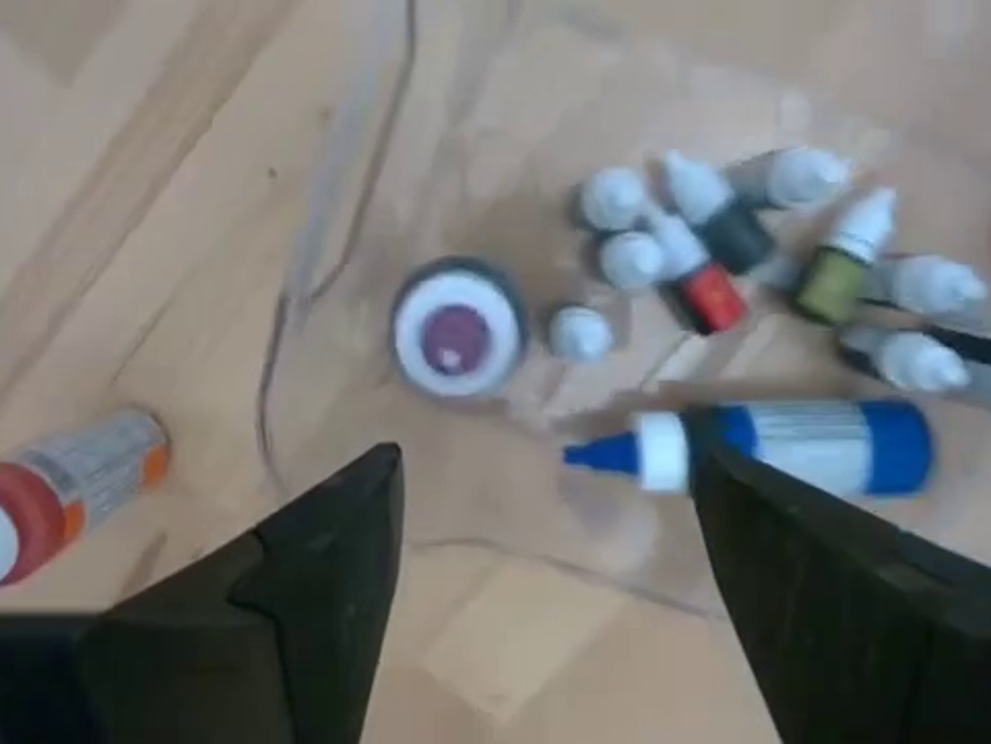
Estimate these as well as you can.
From the camera's perspective on the wrist, up or down to point at the bottle at <25, 503>?
=> Down
What lateral correction lines the TCP up with the bottle at <25, 503>, in inches? No need to be exact.
=> 5 inches to the left
